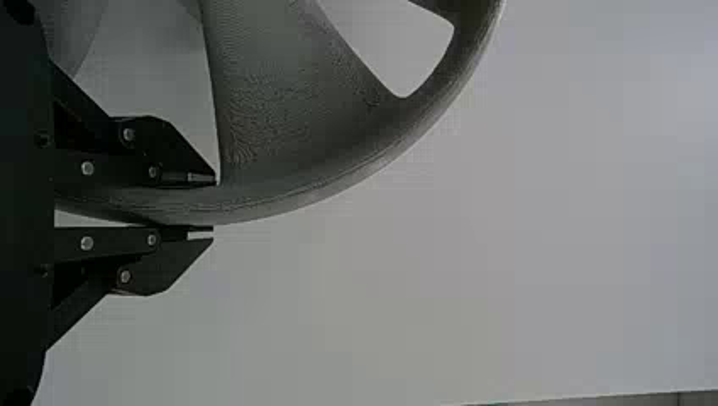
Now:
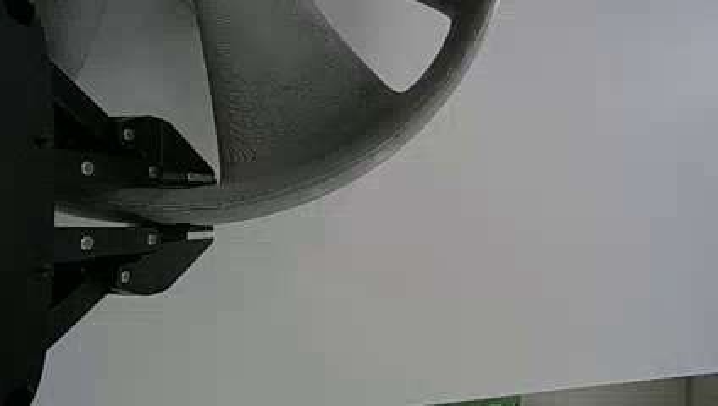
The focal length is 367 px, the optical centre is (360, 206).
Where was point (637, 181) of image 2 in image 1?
[621, 213]
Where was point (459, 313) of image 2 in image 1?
[447, 332]
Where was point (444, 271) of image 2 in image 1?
[434, 290]
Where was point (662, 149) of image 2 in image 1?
[646, 183]
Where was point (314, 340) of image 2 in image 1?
[306, 351]
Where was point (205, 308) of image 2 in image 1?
[204, 315]
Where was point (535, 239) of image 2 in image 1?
[522, 263]
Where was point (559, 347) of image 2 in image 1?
[543, 370]
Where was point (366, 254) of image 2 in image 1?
[360, 271]
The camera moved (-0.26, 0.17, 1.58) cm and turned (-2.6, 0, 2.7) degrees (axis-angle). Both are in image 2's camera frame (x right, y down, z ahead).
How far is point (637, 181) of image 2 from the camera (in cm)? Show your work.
Match in image 1: (621, 213)
Lens distortion: small
Without the rotation = (621, 213) rotated by (2.6, 0, -2.7) degrees = (621, 184)
Parallax in x = 621 − 637 = -16 px
Pixels from centre = 621 − 360 = 261 px
Depth = (focal length × move right − pixels from centre × move ahead) / parallax = (367 × (-0.26) − 261 × 1.58) / (-16) = (-95.42 − 412.38) / (-16) = -507.8 / (-16) = 31.7 cm
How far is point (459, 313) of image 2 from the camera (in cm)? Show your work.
Match in image 1: (447, 332)
Lens distortion: small
Without the rotation = (447, 332) rotated by (2.6, 0, -2.7) degrees = (451, 310)
Parallax in x = 451 − 459 = -8 px, too small to triangulate
Depth by eye ≈ 28.2 cm
